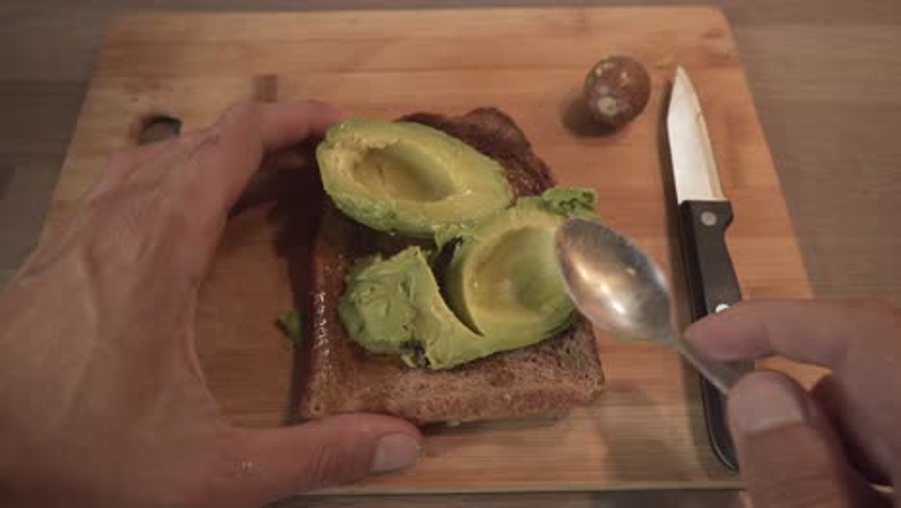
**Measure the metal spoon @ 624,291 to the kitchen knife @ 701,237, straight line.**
The distance is about 2.9 in.

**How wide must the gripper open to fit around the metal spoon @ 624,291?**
Something like 1.3 in.

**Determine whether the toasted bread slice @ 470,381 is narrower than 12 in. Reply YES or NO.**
YES

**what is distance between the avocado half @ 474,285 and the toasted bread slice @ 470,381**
Estimated: 1.6 in.

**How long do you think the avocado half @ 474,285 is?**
I'd guess 4.2 in.

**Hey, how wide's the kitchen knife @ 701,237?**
roughly 0.8 in

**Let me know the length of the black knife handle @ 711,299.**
About 4.6 in, I think.

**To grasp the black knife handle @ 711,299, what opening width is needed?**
It's about 0.9 in across.

